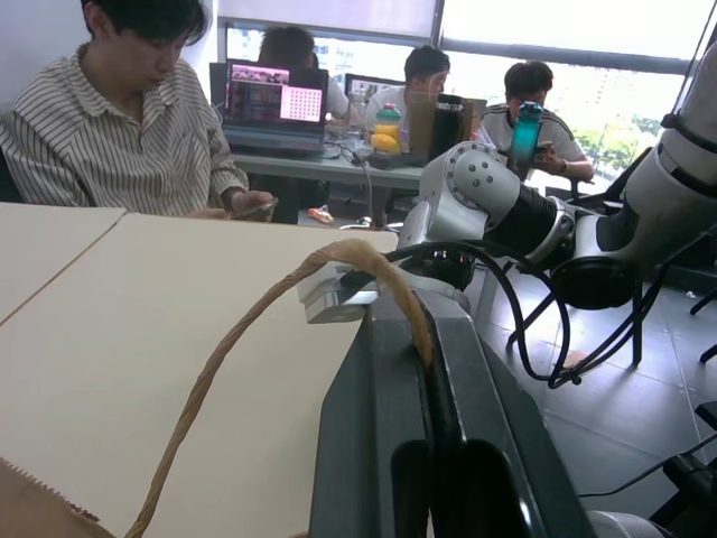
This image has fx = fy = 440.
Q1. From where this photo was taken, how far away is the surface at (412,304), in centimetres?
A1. 7.2

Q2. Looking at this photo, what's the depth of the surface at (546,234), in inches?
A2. 13.6

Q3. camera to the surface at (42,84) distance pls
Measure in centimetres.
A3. 83.7

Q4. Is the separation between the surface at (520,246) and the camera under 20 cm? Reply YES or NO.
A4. NO

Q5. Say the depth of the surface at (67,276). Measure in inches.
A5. 19.7

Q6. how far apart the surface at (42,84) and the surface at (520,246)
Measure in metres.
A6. 0.941

